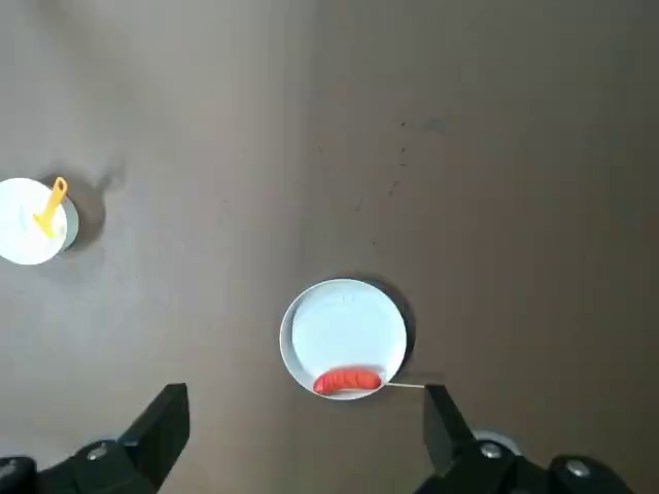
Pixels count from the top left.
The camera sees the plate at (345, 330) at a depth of 590 mm.
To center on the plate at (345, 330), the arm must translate right.
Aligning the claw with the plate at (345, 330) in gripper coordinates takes 28 mm right and 117 mm down.
